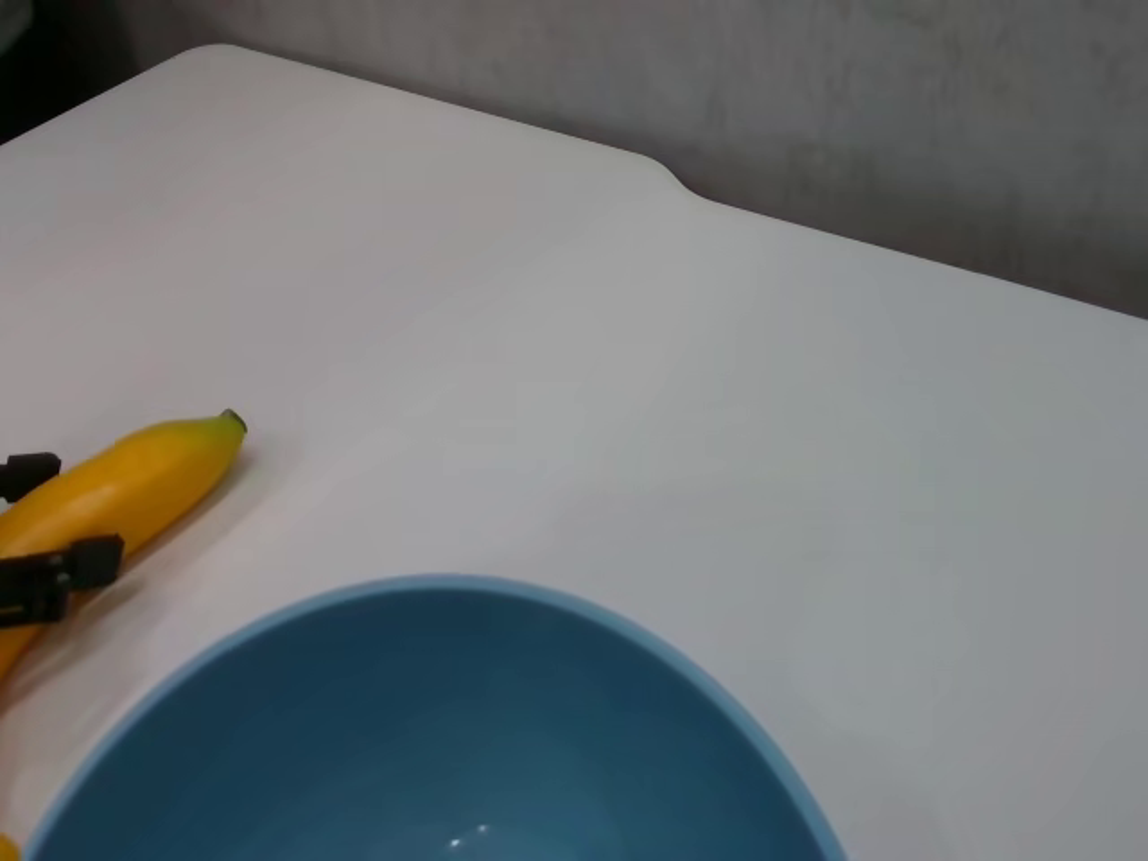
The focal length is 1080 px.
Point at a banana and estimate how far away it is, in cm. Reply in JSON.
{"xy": [137, 485], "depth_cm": 40.6}
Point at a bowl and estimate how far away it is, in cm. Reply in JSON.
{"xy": [413, 718], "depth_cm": 30.5}
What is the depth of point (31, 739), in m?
0.370
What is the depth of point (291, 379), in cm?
49.8
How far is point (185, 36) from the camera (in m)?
0.814
